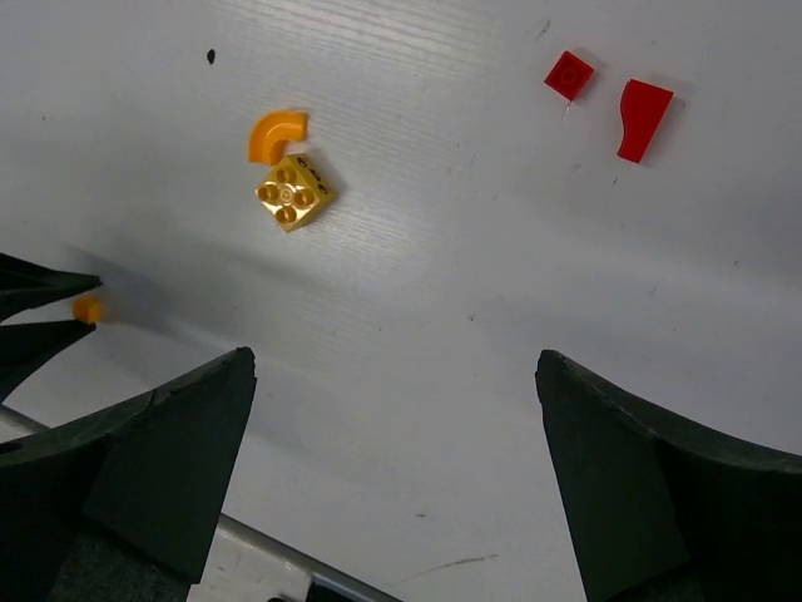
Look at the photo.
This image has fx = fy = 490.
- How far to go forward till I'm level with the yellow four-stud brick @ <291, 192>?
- Roughly 5.4 inches
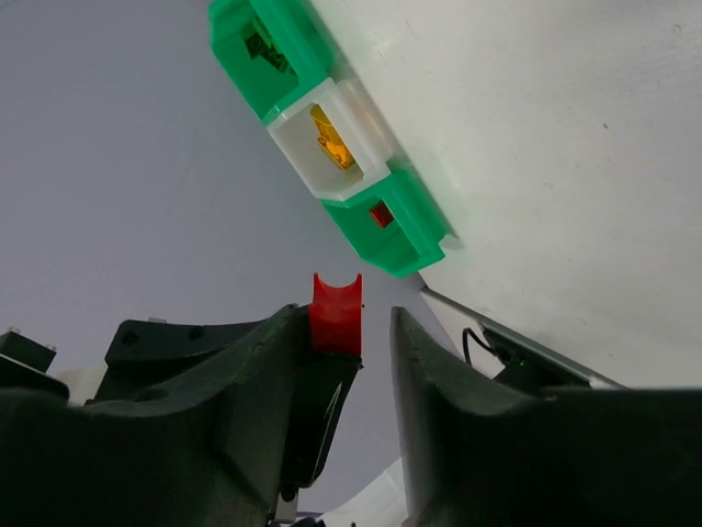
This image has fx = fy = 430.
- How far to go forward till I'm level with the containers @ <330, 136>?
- Roughly 13.9 inches
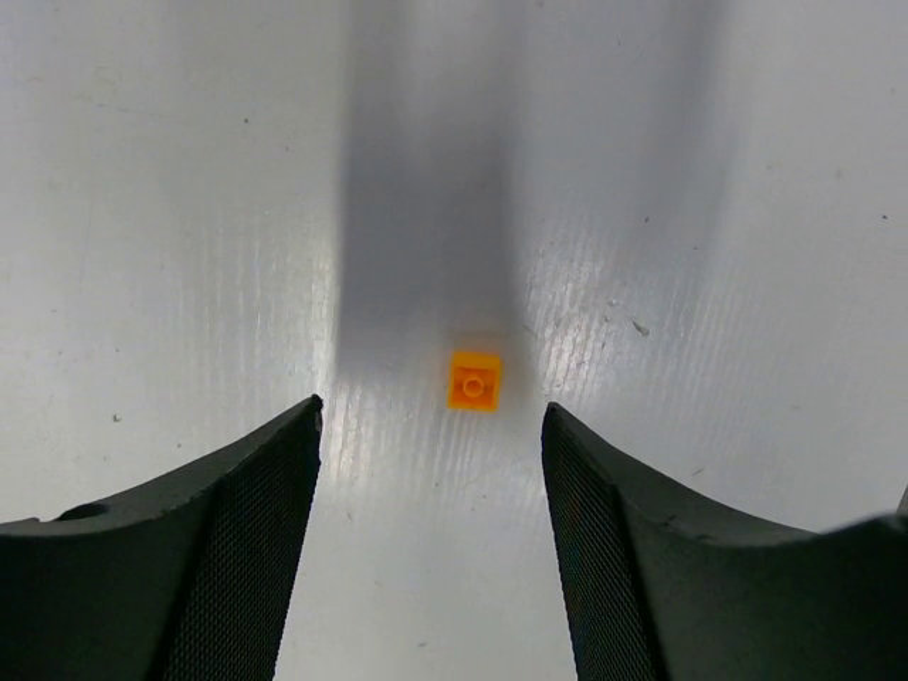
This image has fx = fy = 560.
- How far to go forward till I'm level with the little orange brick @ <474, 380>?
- Roughly 0.9 inches
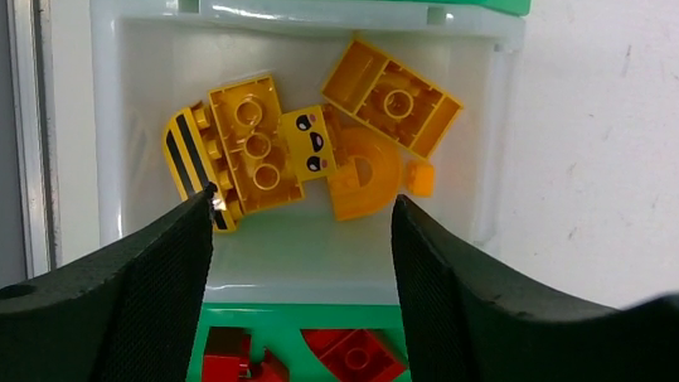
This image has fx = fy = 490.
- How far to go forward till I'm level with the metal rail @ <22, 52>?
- Roughly 4.8 inches
